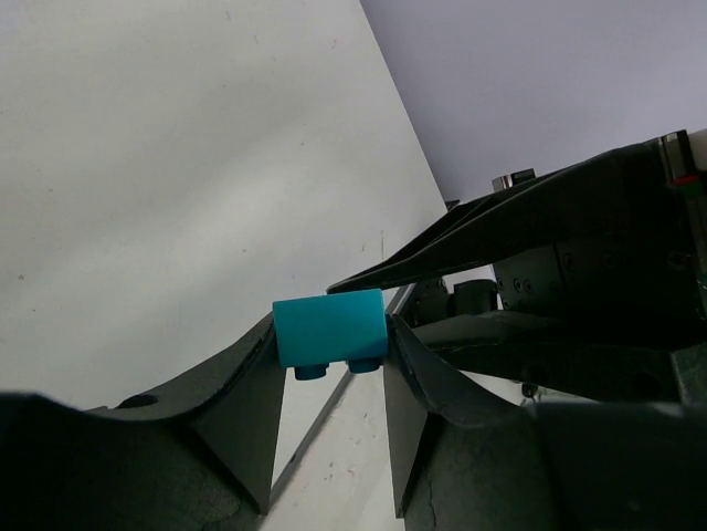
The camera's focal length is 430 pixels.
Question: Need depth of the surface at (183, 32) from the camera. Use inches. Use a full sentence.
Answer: The distance from the camera to the surface at (183, 32) is 15.9 inches.

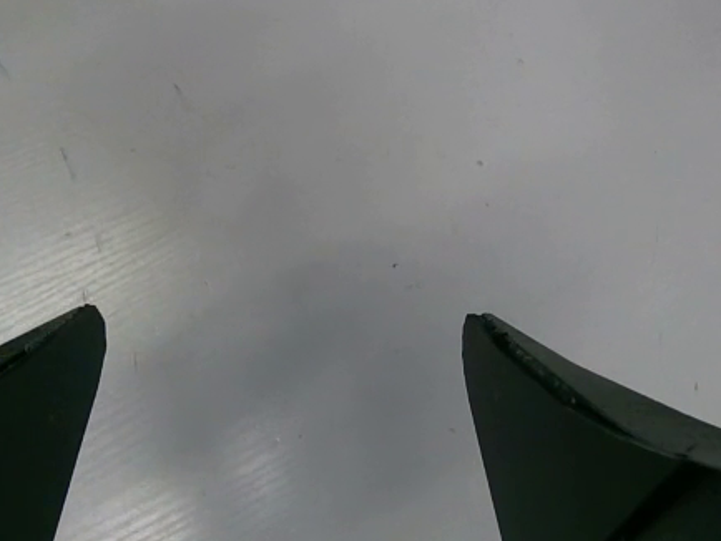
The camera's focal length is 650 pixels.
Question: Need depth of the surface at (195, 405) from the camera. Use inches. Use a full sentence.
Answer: The distance from the camera to the surface at (195, 405) is 12.3 inches.

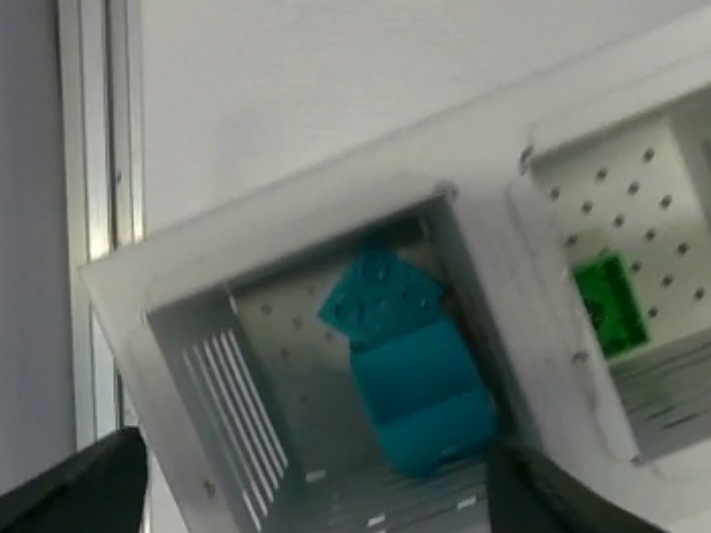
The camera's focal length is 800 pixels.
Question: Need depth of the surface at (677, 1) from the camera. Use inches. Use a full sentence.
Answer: The distance from the camera to the surface at (677, 1) is 12.1 inches.

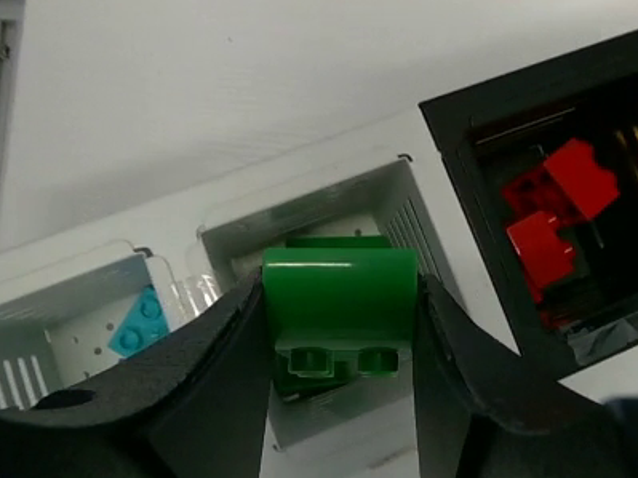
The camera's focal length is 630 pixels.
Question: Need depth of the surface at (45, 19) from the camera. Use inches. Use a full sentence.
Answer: The distance from the camera to the surface at (45, 19) is 13.8 inches.

